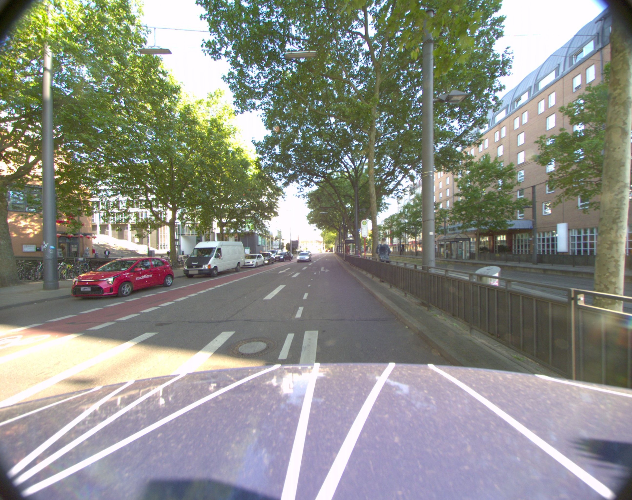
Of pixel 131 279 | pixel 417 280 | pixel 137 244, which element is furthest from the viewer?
pixel 137 244

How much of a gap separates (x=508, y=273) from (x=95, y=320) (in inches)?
813

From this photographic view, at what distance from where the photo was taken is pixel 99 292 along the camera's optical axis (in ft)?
25.1

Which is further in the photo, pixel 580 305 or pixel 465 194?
pixel 465 194

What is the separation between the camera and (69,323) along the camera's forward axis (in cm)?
570

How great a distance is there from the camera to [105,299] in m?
7.76

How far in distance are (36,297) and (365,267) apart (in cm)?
1397

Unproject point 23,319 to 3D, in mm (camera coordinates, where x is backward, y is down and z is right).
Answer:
(-6237, 1879, -8262)

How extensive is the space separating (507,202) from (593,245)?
40.6 ft

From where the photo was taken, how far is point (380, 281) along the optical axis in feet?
29.5

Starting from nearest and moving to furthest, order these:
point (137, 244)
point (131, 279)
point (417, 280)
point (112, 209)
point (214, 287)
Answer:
point (417, 280)
point (131, 279)
point (214, 287)
point (112, 209)
point (137, 244)

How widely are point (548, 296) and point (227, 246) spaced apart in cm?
1772

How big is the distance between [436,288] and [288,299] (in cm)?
480

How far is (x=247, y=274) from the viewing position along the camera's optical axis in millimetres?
17228

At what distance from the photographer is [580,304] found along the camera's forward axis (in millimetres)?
6777

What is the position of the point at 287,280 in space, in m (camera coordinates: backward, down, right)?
(-12.59, 1.59, -1.68)

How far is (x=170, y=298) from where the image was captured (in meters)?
8.60

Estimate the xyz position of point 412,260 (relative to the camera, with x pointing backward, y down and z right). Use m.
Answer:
(-32.18, 1.14, 13.85)

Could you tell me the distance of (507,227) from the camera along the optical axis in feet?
76.1

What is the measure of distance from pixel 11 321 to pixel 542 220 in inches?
1811

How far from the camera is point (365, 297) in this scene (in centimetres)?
760

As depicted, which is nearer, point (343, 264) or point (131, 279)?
point (131, 279)
